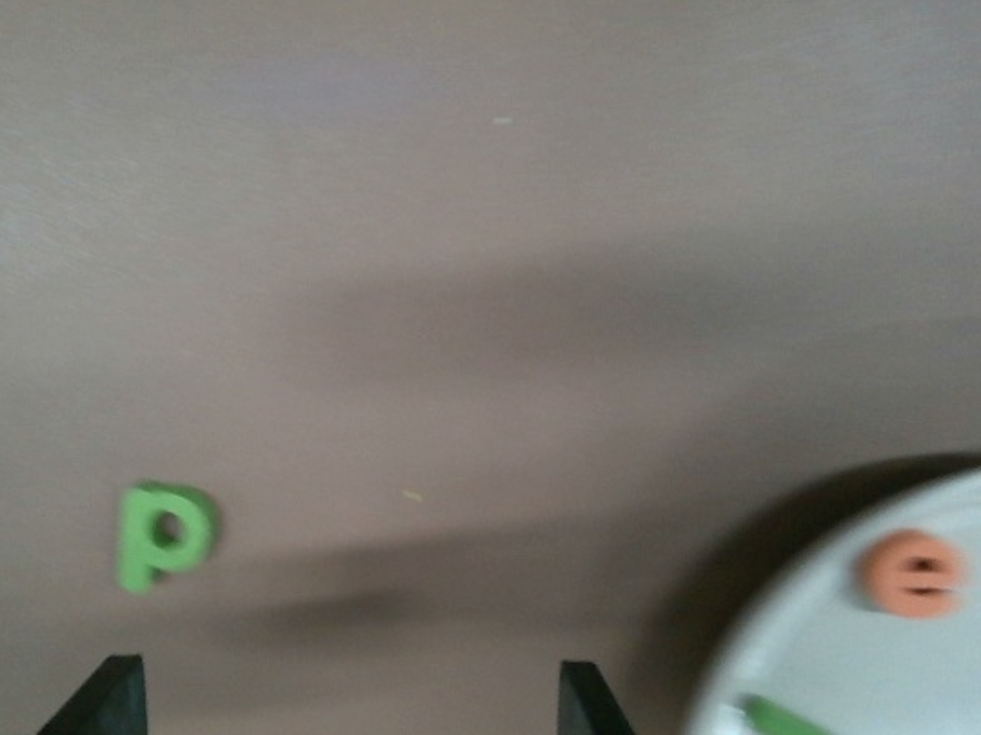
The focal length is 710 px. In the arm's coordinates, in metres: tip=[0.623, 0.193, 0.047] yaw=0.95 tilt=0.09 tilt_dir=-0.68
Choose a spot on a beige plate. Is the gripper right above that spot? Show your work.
Beige plate: pixel (836, 617)
Spot straight below the gripper: (367, 583)
Error right in the picture ≈ 0.141 m
Error up in the picture ≈ -0.012 m
Picture right, in the arm's axes = (cos(yaw), sin(yaw)) = (cos(0.95), sin(0.95)) = (0.582, 0.813)
Picture up, in the arm's axes = (-sin(yaw), cos(yaw)) = (-0.813, 0.582)
Move = error right · picture right + error up · picture up = 0.141 · (0.582, 0.813) + (-0.012) · (-0.813, 0.582) = (0.092, 0.108) m
Target = tip + move = (0.623, 0.193) + (0.092, 0.108) = (0.715, 0.301) m
Distance to move = √(0.092² + 0.108²) = 0.142 m
Lined up (within 0.02 m)? 0.142 ≥ 0.02, so no
